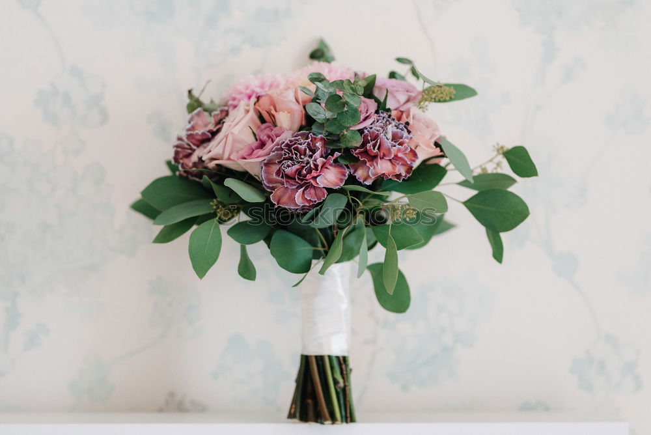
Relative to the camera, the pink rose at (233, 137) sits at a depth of 55.3 centimetres.
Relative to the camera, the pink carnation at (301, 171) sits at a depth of 52.4 centimetres.
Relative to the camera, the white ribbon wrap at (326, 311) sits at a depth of 61.1 centimetres.
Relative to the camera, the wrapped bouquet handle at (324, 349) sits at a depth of 60.4 centimetres.
